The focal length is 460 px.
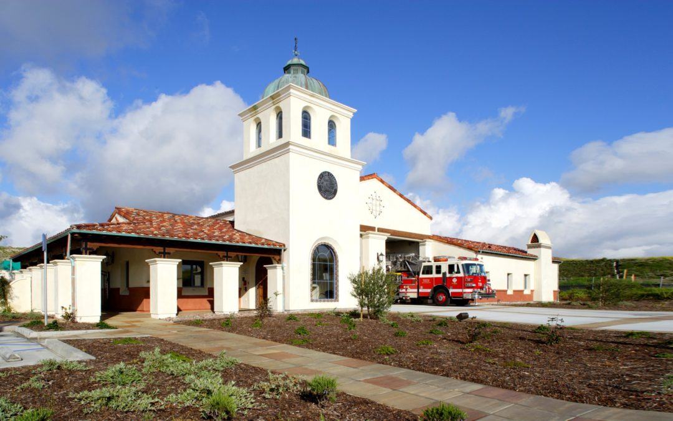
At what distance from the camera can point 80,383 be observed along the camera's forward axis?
630cm

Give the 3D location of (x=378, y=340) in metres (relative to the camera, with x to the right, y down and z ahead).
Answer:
(1.04, 3.22, 11.48)

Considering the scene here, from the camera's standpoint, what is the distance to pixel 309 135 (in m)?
22.3

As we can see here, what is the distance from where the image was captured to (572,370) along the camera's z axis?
7922 millimetres

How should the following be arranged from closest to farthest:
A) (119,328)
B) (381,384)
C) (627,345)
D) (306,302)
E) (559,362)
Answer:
(381,384), (559,362), (627,345), (119,328), (306,302)

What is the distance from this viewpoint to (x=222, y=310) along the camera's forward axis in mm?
18672

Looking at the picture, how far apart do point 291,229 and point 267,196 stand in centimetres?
236

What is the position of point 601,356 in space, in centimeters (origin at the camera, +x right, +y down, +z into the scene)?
(526, 289, 917)

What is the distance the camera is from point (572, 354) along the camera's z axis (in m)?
9.44

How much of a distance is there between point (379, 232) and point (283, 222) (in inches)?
276

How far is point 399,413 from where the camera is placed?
559cm

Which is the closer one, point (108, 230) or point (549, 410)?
point (549, 410)

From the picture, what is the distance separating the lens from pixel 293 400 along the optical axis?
5.98 m

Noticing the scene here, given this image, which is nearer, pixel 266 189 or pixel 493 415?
pixel 493 415

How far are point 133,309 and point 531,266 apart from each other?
93.0 feet

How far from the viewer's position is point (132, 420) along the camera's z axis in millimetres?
5031

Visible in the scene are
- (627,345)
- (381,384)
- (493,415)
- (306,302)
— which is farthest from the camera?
(306,302)

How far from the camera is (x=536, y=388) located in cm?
678

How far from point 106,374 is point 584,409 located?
20.8 feet

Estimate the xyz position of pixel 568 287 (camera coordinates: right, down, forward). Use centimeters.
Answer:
(2282, 754, 4547)

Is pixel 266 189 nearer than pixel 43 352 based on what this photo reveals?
No

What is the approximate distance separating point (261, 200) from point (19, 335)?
11651mm

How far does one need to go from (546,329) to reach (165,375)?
9.67m
